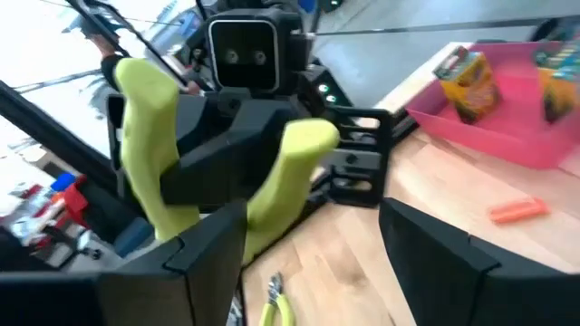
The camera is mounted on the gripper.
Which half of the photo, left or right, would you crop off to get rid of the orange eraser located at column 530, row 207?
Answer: right
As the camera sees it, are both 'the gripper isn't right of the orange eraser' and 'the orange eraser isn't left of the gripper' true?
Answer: yes
